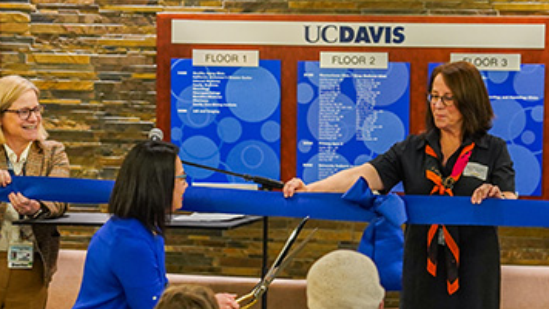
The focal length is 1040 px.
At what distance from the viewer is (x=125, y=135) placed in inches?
276

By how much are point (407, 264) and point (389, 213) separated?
0.23 meters

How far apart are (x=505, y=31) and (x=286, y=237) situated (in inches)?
75.3

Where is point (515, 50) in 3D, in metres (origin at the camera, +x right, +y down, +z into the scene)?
(1.49, -0.65, 6.40)

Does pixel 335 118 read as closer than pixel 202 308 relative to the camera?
No

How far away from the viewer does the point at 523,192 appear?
21.2ft

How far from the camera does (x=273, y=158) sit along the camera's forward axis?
6769 mm

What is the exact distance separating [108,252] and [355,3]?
11.0ft

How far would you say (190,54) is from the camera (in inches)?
269

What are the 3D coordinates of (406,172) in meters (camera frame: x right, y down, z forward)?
(0.59, 0.08, 4.62)

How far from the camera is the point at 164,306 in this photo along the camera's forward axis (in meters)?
2.96

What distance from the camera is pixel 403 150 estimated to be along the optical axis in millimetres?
4637

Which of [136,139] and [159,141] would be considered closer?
[159,141]

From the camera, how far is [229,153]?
268 inches

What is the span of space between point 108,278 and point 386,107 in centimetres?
319

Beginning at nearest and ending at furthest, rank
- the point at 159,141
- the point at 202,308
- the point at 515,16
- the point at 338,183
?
the point at 202,308 < the point at 159,141 < the point at 338,183 < the point at 515,16

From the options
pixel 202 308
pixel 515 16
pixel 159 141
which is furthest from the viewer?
pixel 515 16

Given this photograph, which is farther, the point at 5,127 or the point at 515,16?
the point at 515,16

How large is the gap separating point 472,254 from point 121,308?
1.51 metres

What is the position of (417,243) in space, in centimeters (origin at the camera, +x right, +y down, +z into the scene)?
(61, 38, 446)

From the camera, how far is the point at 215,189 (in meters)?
5.04

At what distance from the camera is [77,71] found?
7.04m

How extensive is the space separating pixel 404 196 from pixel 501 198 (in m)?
0.43
